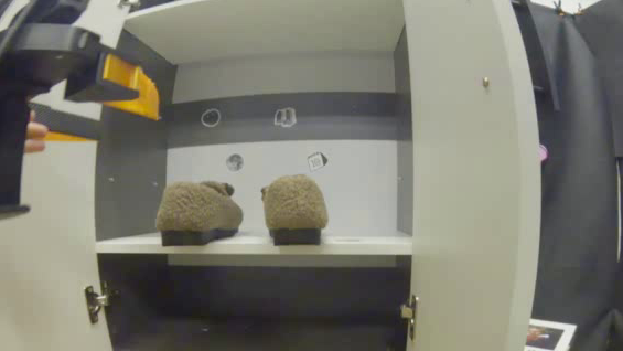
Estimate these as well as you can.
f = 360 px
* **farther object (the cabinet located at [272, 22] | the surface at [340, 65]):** the surface at [340, 65]
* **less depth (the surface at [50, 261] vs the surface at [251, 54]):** the surface at [50, 261]
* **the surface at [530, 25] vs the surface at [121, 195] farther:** the surface at [530, 25]
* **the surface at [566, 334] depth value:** 421 mm
